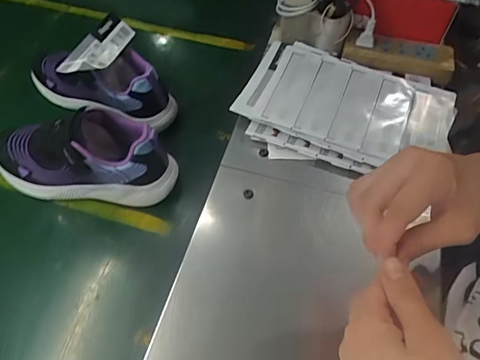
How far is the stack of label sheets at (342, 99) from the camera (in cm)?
54.6
